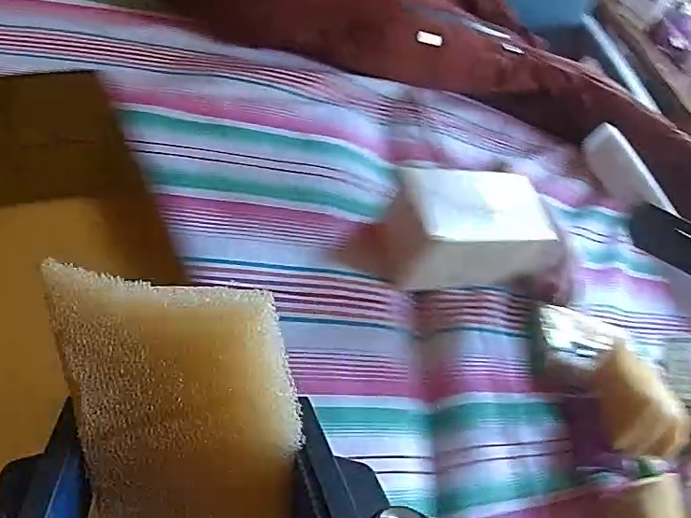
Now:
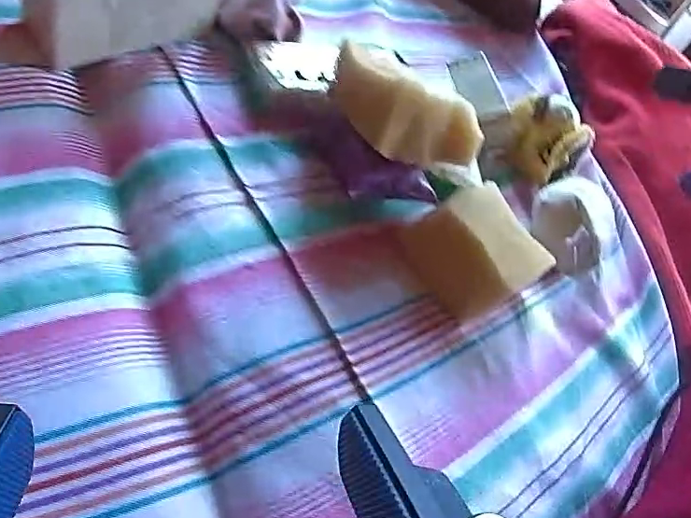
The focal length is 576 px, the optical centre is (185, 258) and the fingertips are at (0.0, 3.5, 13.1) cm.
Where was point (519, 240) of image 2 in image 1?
out of view
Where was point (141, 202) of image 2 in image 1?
[446, 439]
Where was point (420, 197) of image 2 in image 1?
[622, 472]
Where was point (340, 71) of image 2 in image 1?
[608, 368]
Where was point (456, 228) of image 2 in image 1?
[643, 512]
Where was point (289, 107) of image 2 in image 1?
[558, 374]
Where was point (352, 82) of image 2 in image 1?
[618, 389]
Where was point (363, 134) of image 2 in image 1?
[608, 427]
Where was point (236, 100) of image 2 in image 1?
[523, 356]
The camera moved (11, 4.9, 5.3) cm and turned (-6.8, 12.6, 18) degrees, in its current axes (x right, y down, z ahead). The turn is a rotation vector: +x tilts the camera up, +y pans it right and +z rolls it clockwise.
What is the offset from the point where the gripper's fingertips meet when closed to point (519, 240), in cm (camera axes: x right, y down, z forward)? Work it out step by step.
Match in image 1: out of view, so can't triangulate
Depth ≈ 24.2 cm
Right of the camera ≈ 16.0 cm
Down from the camera ≈ -0.9 cm
Offset = (right, down, depth) - fingertips = (16.0, -0.9, 24.2) - (0.0, 3.5, 13.1) = (16.0, -4.4, 11.1) cm
Would the fingertips close on that exact spot? no
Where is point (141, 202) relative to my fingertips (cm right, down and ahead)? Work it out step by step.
Match in image 1: (446, 439)
Lens distortion: too large to triangulate
Depth ≈ 24.8 cm
Right of the camera = (x - centre x) * depth / focal length = (141 - 185) * 24.8 / 576 = -1.9 cm
Down from the camera = (y - centre y) * depth / focal length = (202 - 258) * 24.8 / 576 = -2.4 cm
Offset = (right, down, depth) - fingertips = (-1.9, -2.4, 24.8) - (0.0, 3.5, 13.1) = (-1.9, -5.9, 11.7) cm
Would the fingertips close on that exact spot? no
